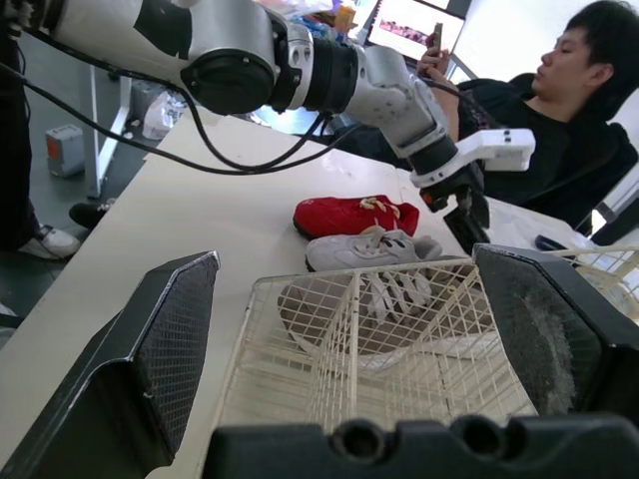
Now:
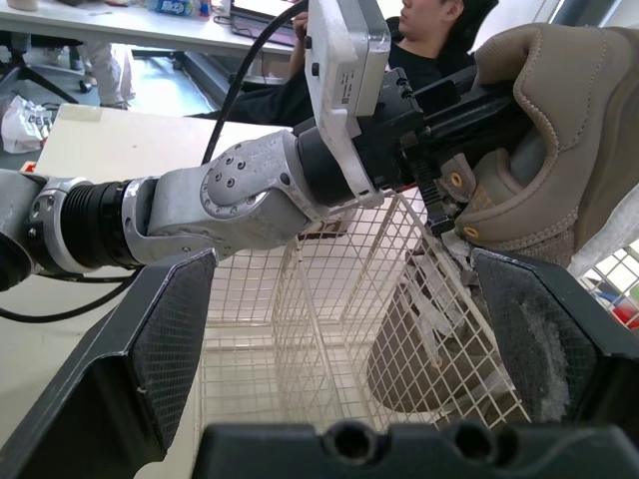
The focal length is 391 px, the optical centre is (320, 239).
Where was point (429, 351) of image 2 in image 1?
hidden
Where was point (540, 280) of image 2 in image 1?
on the gripper
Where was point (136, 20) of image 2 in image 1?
hidden
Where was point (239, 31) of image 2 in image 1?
hidden
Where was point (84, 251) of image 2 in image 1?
moved
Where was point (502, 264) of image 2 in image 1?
on the gripper
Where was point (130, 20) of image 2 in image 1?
hidden
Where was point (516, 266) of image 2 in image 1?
on the gripper
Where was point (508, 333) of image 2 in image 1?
on the gripper
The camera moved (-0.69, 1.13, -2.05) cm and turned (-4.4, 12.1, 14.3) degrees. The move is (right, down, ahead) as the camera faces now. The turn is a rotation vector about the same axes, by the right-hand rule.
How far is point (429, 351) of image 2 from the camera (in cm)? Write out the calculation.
Match in image 1: hidden, so can't triangulate
Estimated depth ≈ 24.6 cm
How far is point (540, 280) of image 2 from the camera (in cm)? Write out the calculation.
Match in image 1: it moves with the camera, so can't triangulate
Estimated depth ≈ 7.3 cm
